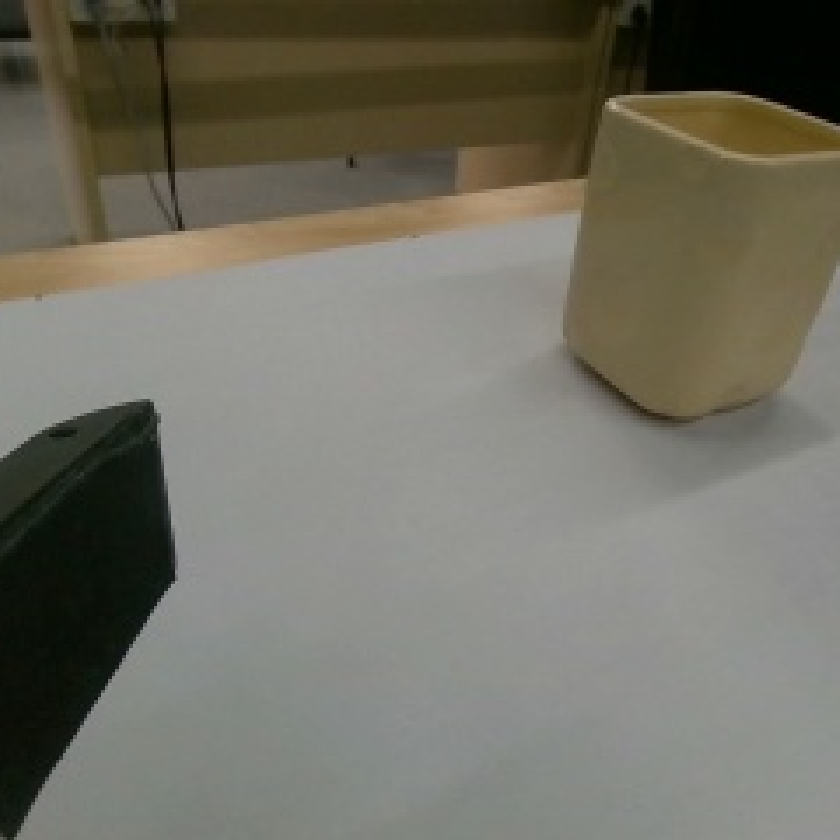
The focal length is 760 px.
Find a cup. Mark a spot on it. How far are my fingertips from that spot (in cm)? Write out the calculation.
Where the fingertips would meet: pixel (532, 433), depth ~ 11.2 cm
Cup: pixel (729, 180), depth ~ 25.0 cm
Forward = object depth - fingertip depth = 25.0 - 11.2 = 13.8 cm
Right of the fingertips ~ 7.8 cm
Down from the fingertips ~ -8.1 cm
Total distance = sqrt(forward**2 + right**2 + down**2) = sqrt(13.8**2 + 7.8**2 + (-8.1)**2) = 17.8 cm
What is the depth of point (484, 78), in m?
1.690
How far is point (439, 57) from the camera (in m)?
1.615
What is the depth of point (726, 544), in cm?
26.1
